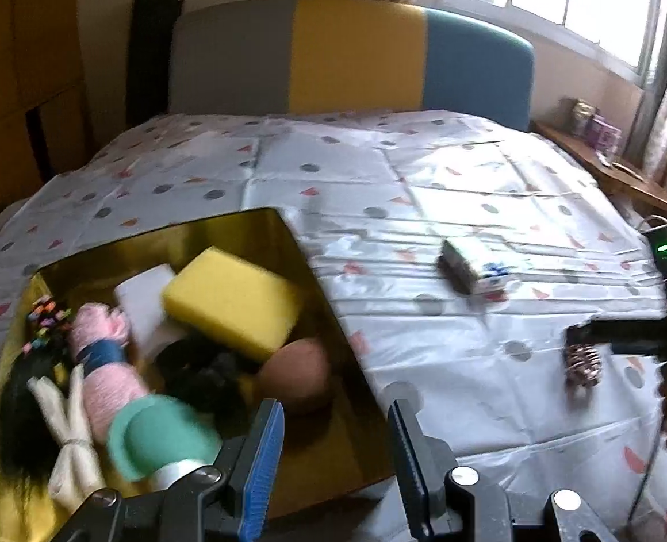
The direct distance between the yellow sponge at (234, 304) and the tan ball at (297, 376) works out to 7.6 cm.
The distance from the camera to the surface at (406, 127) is 80.8 cm.
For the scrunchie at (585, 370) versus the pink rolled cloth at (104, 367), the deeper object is the scrunchie.
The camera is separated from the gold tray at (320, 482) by 19.3 cm.
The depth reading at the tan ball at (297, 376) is 20.8 cm.
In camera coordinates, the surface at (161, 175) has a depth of 52.6 cm.
